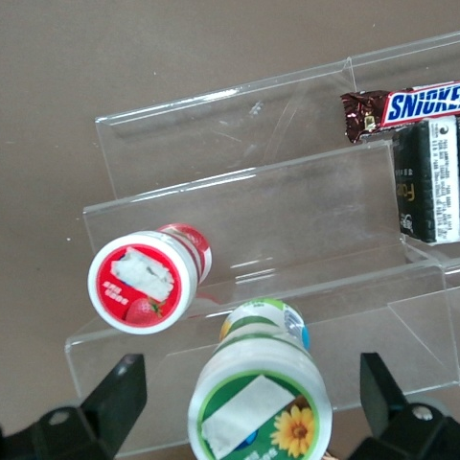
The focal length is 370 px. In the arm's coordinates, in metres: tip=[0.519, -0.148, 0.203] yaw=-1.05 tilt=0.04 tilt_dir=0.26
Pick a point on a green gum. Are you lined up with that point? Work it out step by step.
Green gum: at (261, 394)
Where the gripper would land: (254, 357)
Offset right in the image ≈ 0.004 m
Offset up in the image ≈ -0.005 m
Image right, in the arm's axes = (cos(yaw), sin(yaw)) = (cos(-1.05), sin(-1.05)) = (0.498, -0.867)
Image up, in the arm's axes = (-sin(yaw), cos(yaw)) = (0.867, 0.498)
Move = offset right × image right + offset up × image up = 0.004 × (0.498, -0.867) + (-0.005) × (0.867, 0.498) = (-0.002, -0.006) m
Goal = tip + move = (0.519, -0.148) + (-0.002, -0.006) = (0.517, -0.154) m
Distance to move = √((-0.002)² + (-0.006)²) = 0.006 m
Lined up (within 0.02 m)? 0.006 < 0.02, so yes
